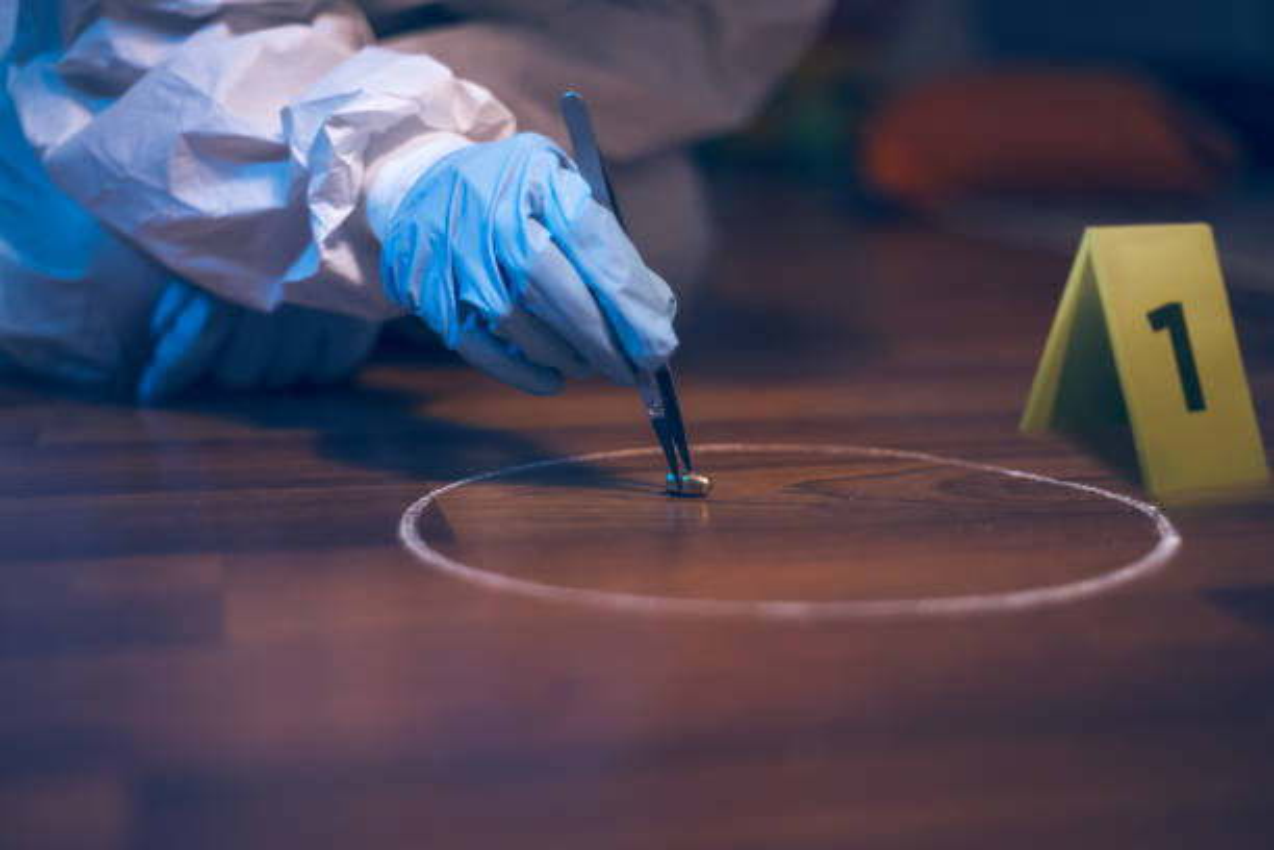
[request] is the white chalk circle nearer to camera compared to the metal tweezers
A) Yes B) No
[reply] A
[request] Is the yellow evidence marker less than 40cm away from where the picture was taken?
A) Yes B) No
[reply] B
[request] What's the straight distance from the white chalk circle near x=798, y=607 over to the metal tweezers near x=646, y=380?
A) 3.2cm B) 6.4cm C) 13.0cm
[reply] C
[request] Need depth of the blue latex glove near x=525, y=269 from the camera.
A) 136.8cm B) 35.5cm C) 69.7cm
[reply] C
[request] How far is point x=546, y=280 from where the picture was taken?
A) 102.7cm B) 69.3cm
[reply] B
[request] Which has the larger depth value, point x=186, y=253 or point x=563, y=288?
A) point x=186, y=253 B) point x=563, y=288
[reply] A
